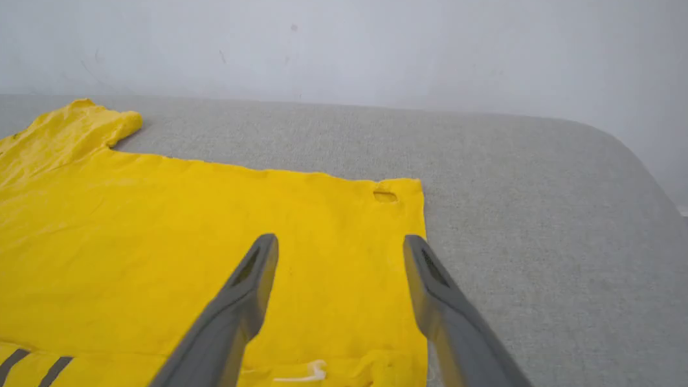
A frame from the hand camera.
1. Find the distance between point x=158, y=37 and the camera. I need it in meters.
approx. 0.524 m
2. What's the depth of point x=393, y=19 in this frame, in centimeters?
approx. 47.0 cm
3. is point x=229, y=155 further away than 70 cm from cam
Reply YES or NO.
NO
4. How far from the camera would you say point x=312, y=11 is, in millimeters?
approx. 476 mm
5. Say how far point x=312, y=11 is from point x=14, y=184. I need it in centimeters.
approx. 40.7 cm
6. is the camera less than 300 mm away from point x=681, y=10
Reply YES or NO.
NO
